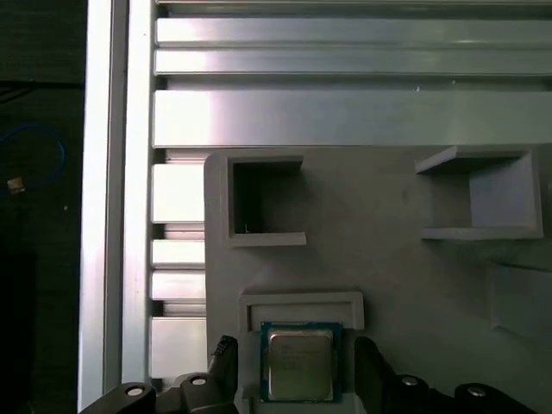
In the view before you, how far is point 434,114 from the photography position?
181 millimetres

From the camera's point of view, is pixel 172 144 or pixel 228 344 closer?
pixel 228 344

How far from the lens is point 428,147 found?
0.175m

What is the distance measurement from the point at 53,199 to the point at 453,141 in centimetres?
115.5

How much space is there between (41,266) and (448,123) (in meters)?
1.181

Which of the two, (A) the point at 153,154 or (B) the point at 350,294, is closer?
(B) the point at 350,294

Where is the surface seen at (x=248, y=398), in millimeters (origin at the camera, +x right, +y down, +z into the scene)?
(-13, 87, 157)

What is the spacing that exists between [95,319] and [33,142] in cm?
112.7

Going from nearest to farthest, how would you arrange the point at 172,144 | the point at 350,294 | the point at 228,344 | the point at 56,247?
the point at 228,344, the point at 350,294, the point at 172,144, the point at 56,247

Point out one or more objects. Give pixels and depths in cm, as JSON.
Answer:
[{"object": "cpu", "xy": [299, 365], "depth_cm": 15.4}, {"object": "grey holder", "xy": [388, 250], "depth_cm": 17.1}]

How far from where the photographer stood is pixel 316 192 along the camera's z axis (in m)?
0.173

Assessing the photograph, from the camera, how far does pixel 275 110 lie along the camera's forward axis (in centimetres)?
18.1

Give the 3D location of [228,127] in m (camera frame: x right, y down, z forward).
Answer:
(-0.025, -0.045, 0.181)

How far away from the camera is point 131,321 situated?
0.176 meters

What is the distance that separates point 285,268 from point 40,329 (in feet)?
3.757

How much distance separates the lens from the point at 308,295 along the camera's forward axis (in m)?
0.160

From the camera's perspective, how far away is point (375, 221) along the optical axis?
172mm

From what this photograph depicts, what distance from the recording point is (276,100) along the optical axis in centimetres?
18.2
